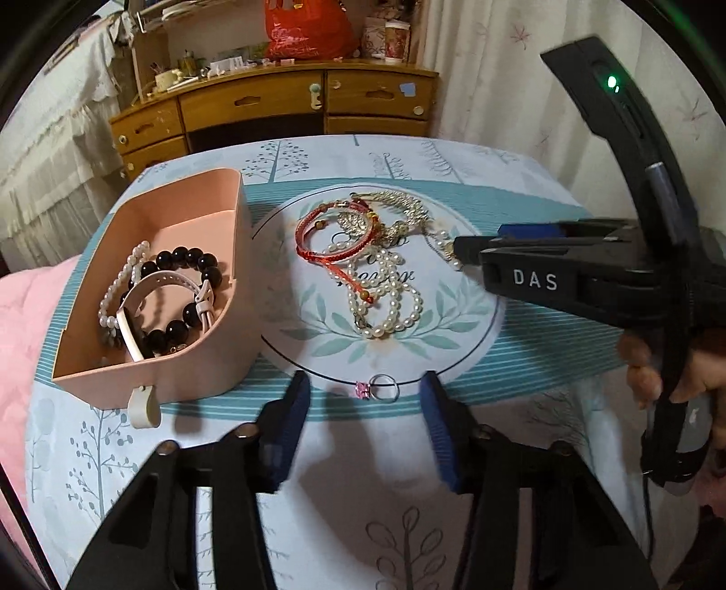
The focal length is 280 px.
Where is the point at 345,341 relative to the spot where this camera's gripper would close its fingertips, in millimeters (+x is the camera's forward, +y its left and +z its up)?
(29, 9, 15)

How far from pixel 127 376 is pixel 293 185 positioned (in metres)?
0.227

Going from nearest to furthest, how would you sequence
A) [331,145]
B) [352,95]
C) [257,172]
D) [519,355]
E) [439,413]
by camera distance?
[439,413], [519,355], [257,172], [331,145], [352,95]

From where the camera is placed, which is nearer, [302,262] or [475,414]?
[475,414]

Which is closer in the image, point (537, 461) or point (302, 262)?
point (537, 461)

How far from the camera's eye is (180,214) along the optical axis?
211mm

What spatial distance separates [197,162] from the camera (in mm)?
298

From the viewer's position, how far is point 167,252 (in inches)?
6.94

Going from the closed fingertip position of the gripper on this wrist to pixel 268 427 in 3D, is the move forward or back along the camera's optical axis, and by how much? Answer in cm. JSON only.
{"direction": "back", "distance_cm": 5.0}

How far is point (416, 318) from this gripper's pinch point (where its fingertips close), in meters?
0.059

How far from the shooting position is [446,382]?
14.7cm

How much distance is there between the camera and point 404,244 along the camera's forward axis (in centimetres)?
20.9

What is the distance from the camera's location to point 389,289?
180mm

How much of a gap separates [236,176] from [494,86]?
0.573 m

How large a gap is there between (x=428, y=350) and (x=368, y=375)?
0.127 ft

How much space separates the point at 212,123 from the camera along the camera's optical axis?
0.677m

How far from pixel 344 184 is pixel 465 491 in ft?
0.866

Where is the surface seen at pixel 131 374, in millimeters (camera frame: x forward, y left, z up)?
(96, 109, -32)

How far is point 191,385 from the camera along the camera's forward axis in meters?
0.118

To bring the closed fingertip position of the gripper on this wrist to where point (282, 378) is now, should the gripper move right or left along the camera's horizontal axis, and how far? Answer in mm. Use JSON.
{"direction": "left", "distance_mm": 43}

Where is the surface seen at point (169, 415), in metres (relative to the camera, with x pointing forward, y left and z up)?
(0.125, 0.110, -0.062)

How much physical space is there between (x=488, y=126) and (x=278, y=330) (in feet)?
2.063

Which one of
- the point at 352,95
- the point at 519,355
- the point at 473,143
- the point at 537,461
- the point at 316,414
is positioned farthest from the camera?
the point at 352,95

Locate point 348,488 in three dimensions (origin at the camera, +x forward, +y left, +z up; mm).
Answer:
(113, 6, -86)

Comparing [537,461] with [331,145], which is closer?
[537,461]

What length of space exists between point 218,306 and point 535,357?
211 millimetres

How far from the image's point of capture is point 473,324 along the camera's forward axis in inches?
6.70
